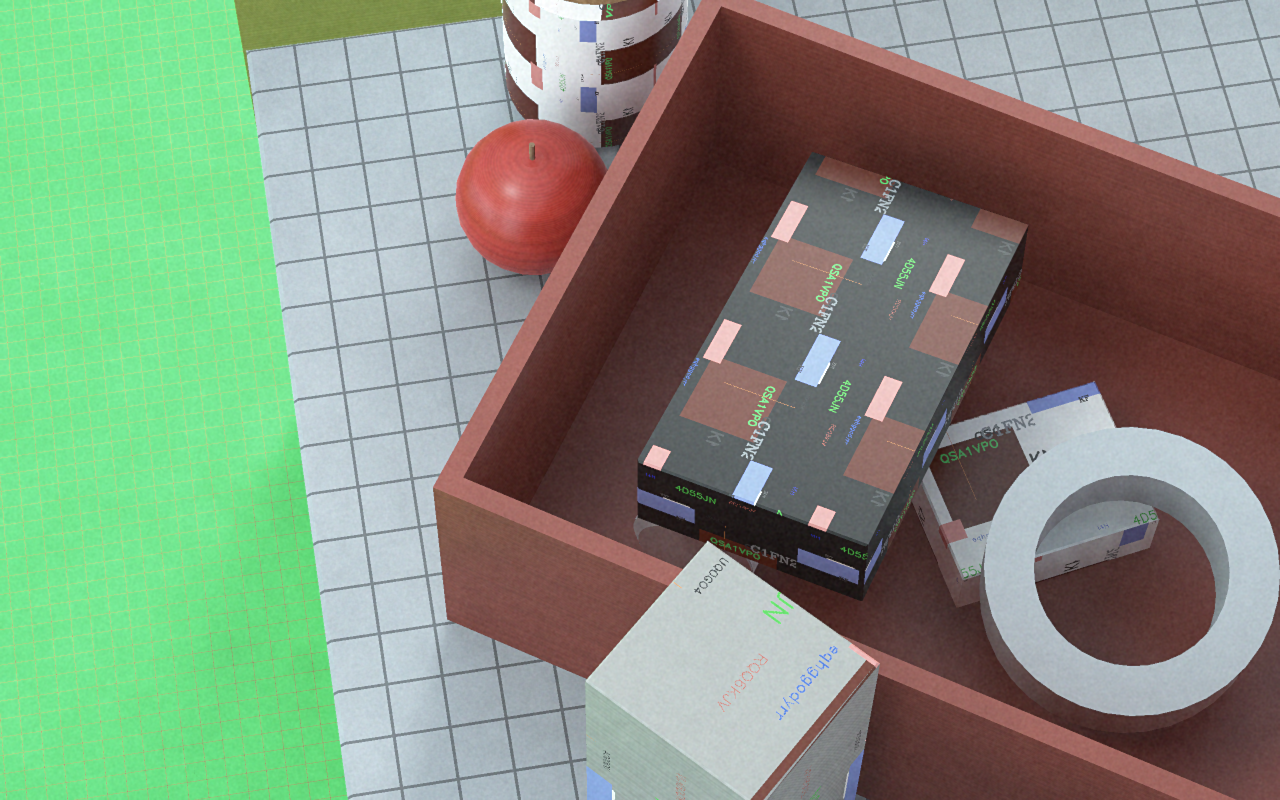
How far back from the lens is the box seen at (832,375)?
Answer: Looks like 4 feet.
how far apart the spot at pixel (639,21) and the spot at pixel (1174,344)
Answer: Straight line: 1 foot.
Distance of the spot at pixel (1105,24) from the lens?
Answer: Maybe 5 feet.
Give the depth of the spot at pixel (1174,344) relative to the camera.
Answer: About 4 feet from the camera.
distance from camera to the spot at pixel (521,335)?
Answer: Estimated at 4 feet.
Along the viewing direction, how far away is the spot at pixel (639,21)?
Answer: Maybe 4 feet.
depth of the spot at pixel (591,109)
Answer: About 5 feet from the camera.
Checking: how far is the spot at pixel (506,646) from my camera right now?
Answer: Its depth is about 4 feet.
